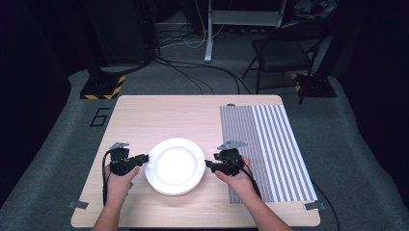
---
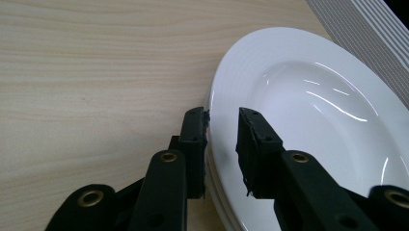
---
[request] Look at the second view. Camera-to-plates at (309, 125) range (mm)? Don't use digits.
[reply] two hundred three millimetres
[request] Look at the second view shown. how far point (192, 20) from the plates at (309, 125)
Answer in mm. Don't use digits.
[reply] one hundred sixty-seven millimetres
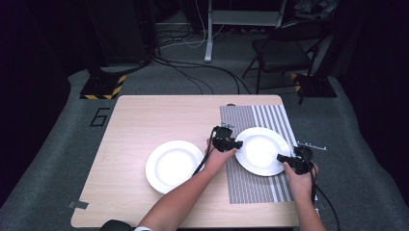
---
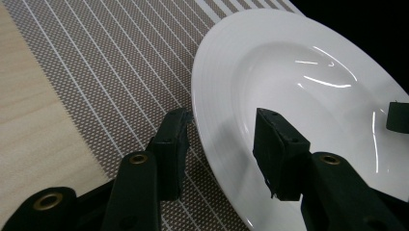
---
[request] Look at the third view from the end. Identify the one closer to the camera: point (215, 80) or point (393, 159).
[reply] point (215, 80)
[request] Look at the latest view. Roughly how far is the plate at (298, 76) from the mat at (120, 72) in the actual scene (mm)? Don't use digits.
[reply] one hundred fifty-four millimetres
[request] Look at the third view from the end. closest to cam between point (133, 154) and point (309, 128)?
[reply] point (133, 154)
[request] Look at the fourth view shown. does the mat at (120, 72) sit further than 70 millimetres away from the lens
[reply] yes
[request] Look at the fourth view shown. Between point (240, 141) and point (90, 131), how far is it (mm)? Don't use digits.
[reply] eighty-eight millimetres
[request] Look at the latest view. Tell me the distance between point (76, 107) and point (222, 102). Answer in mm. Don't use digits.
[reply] eighty-nine millimetres
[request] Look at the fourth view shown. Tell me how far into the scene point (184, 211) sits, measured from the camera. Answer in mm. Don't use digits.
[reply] one hundred twenty millimetres
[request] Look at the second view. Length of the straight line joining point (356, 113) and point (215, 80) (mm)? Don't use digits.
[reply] one hundred sixty millimetres
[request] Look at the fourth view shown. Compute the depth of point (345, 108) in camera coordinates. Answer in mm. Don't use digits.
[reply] one hundred ninety-three millimetres
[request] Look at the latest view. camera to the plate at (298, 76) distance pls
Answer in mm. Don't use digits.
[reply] one hundred ninety-four millimetres
